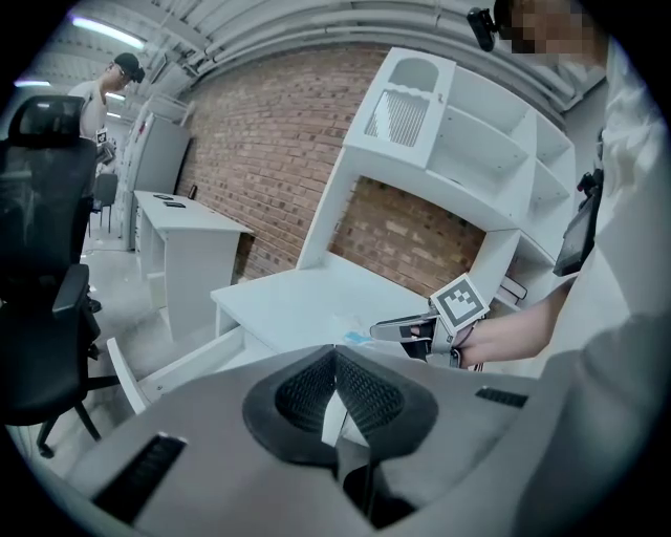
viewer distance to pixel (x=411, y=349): 24.5 centimeters
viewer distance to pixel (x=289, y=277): 54.0 centimeters
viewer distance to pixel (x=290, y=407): 5.7 centimeters
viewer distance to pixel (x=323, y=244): 75.9 centimeters
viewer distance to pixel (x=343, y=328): 35.1 centimeters
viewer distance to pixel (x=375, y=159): 51.2 centimeters
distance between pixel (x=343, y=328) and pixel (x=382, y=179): 67.7 centimeters
